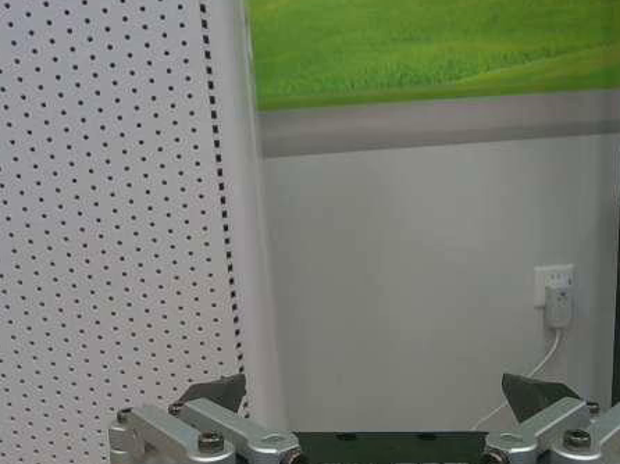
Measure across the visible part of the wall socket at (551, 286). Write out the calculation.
Physical size ≈ 7.8 cm
Edge pixels: (534, 286), (573, 286)
Size in pixels = 573 - 534 = 39 px
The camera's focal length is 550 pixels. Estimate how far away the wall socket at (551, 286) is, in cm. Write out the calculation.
Distance = focal length · physical size / size in pixels = 550 · 7.8 / 39 = 110.0 cm
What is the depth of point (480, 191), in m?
1.07
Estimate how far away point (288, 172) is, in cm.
102.9
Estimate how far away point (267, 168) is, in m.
1.02
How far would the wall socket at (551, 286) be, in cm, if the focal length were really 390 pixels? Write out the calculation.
Distance = focal length · physical size / size in pixels = 390 · 7.8 / 39 = 78.0 cm
